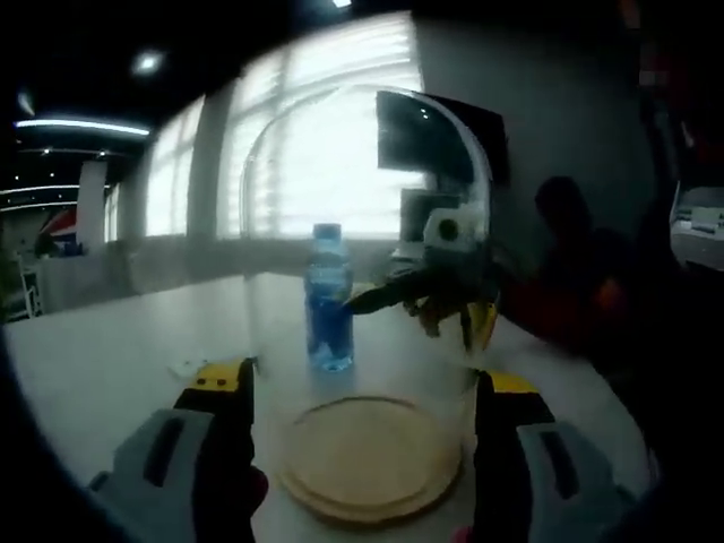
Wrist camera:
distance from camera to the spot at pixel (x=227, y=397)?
about 0.069 meters
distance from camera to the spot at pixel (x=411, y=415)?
about 0.210 meters
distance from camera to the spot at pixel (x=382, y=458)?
about 0.152 meters
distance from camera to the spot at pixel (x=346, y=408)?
about 0.221 meters
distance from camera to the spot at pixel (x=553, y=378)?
about 0.238 meters
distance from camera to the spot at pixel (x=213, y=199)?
about 1.935 meters
